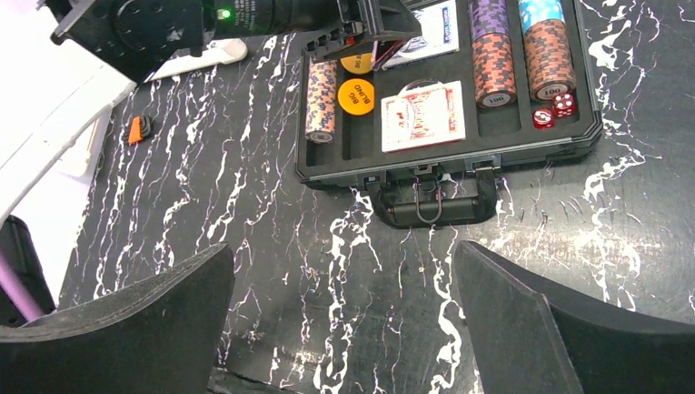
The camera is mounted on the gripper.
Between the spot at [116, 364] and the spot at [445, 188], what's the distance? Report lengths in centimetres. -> That's roughly 41.5 cm.
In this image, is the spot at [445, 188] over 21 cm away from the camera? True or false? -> true
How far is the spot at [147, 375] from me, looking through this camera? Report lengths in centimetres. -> Close to 8.4 cm.
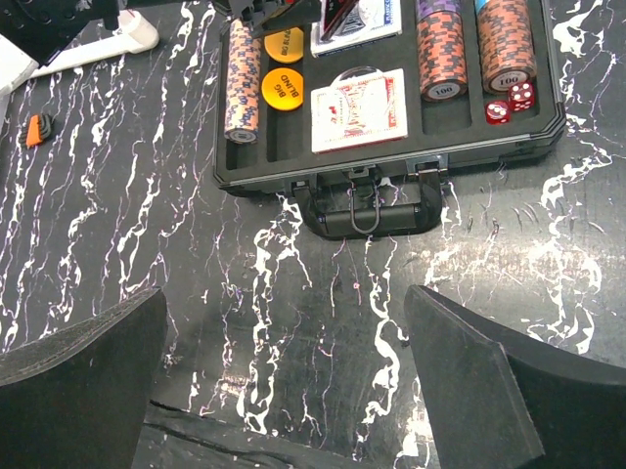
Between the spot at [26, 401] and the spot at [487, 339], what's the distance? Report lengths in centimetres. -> That's roughly 8.9 cm.
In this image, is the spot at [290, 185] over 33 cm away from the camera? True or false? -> true
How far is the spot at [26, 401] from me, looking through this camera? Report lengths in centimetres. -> Close to 6.7 cm.
